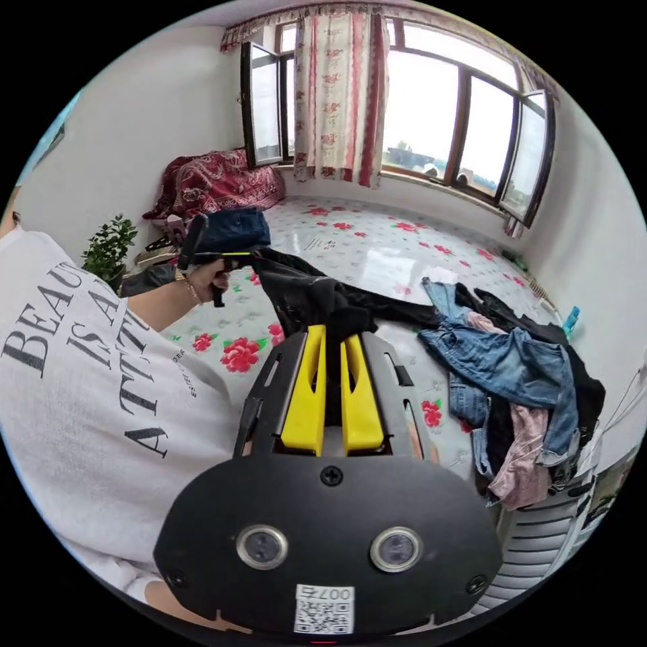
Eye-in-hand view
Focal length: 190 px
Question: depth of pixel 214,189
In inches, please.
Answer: Approx. 40.6 inches

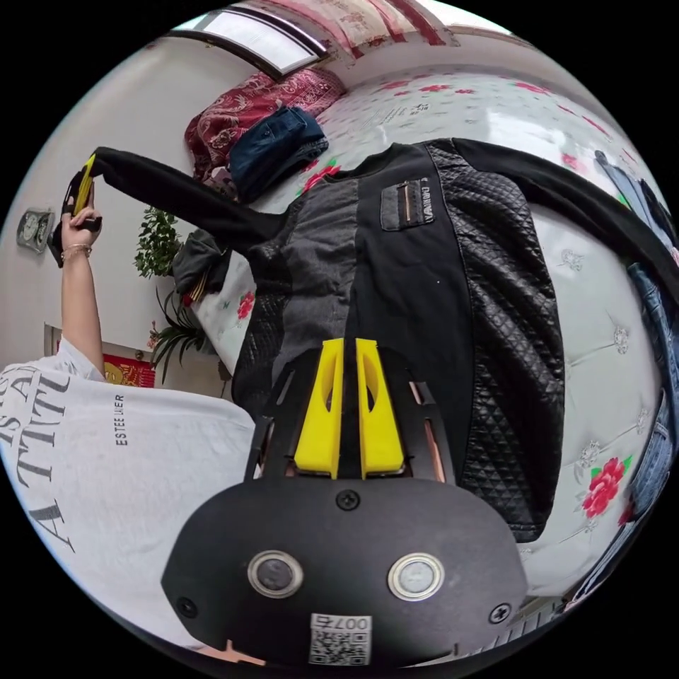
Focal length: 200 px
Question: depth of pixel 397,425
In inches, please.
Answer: Approx. 2.8 inches

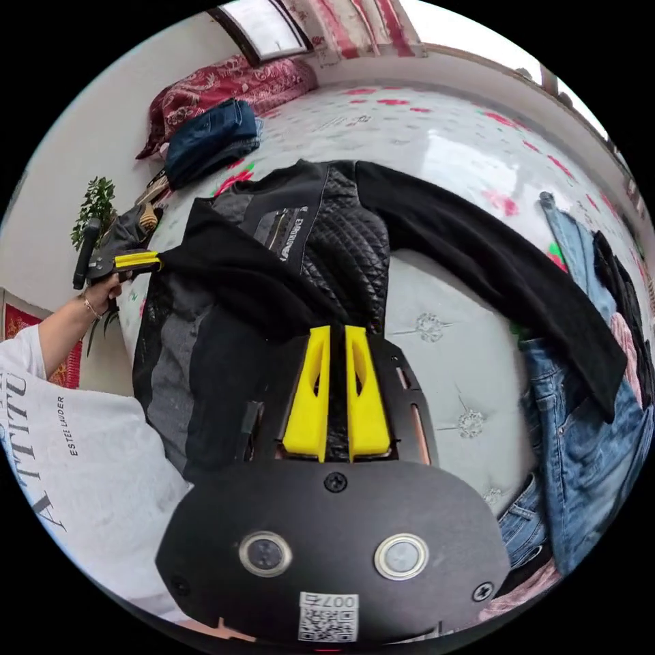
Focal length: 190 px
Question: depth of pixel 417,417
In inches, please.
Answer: Approx. 2.6 inches

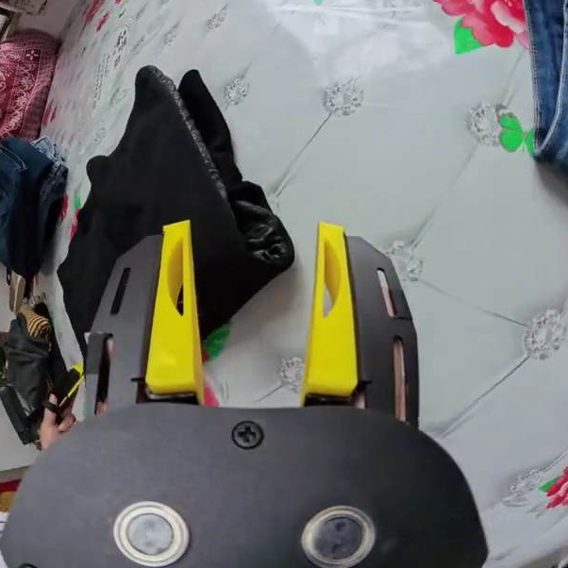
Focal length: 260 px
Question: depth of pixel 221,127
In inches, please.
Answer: Approx. 8.5 inches

